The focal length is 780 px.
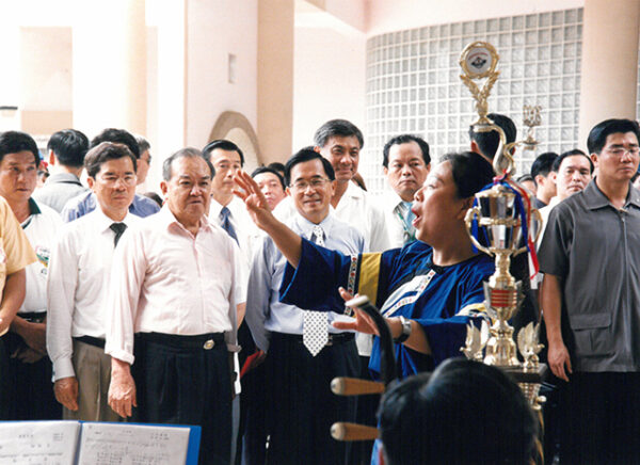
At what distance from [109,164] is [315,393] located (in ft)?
4.16

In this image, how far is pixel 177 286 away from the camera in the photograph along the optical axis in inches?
116

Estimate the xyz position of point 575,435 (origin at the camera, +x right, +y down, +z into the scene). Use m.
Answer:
(1.08, 0.86, 3.28)

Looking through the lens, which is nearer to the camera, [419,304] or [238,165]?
[419,304]

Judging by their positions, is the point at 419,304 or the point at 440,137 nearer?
the point at 419,304

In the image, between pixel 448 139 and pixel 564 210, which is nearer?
pixel 564 210

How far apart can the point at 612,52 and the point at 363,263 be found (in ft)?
18.9

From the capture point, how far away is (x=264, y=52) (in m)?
9.23

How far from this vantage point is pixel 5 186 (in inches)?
128

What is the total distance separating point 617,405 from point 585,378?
17cm

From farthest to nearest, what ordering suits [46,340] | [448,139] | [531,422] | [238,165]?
[448,139] → [238,165] → [46,340] → [531,422]

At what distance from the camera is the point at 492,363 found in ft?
6.02

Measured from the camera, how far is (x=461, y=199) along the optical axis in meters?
2.18

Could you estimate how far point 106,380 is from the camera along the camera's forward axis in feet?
10.1

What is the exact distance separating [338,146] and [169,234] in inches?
49.4

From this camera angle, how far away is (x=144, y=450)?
2.51 meters

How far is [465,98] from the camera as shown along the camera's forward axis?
34.5 feet

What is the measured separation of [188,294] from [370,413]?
100 cm

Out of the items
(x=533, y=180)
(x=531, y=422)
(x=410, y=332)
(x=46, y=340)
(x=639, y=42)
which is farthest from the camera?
(x=639, y=42)

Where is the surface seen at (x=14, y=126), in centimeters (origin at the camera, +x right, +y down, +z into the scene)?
(-389, -135, 988)

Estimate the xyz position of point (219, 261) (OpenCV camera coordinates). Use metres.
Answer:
(-0.40, 0.12, 3.11)

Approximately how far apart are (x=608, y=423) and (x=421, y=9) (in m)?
8.58

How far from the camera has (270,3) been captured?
918cm
